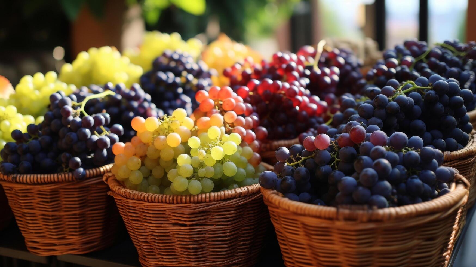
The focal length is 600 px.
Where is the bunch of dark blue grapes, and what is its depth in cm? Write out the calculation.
Pixel: (360, 170)
Edge pixels: (260, 176), (453, 169)
Span in the image = sqrt((453 - 260)**2 + (176 - 169)**2) = 193 px
True span ~ 22.7 cm
Distance from the camera = focal length * true span / span in the image = 600 * 22.7 / 193 = 70.6 cm
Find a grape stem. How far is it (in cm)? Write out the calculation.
Pixel: (90, 98)
Edge pixels: (76, 110), (111, 90)
Span in the image = sqrt((111 - 76)**2 + (110 - 90)**2) = 40 px
True span ~ 6.0 cm
Distance from the camera = focal length * true span / span in the image = 600 * 6.0 / 40 = 90.0 cm
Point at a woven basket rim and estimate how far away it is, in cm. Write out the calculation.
Pixel: (374, 214)
Edge pixels: (265, 201), (467, 200)
Span in the image = sqrt((467 - 265)**2 + (201 - 200)**2) = 202 px
True span ~ 22.3 cm
Distance from the camera = focal length * true span / span in the image = 600 * 22.3 / 202 = 66.2 cm
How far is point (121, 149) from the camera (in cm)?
84.3
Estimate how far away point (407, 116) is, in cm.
79.9
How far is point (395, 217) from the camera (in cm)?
65.5
